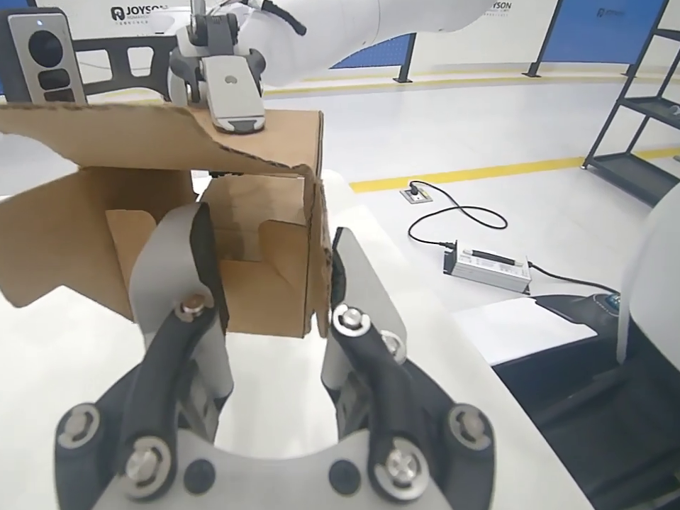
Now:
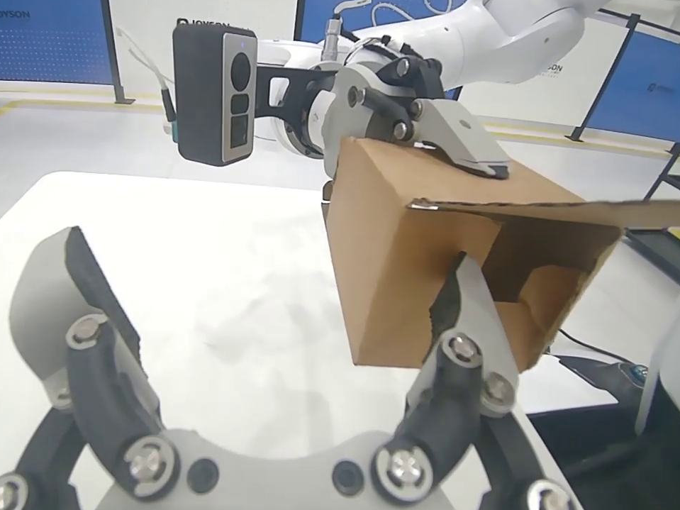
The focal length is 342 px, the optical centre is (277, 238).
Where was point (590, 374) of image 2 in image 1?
[567, 311]
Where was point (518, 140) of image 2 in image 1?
[477, 84]
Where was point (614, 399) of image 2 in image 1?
[593, 332]
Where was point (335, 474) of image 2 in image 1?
on the gripper
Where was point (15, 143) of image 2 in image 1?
out of view
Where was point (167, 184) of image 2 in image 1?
hidden
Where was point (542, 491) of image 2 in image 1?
on the gripper
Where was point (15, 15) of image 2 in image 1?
out of view
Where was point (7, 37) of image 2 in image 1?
out of view
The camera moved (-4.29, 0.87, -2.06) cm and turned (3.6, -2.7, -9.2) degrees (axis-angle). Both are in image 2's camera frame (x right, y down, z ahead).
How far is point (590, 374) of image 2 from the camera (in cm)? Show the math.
Match in image 1: (567, 311)
Lens distortion: too large to triangulate
Depth by eye ~ 64.4 cm
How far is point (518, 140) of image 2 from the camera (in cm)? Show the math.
Match in image 1: (477, 84)
Lens distortion: too large to triangulate
Depth by eye ~ 303.6 cm
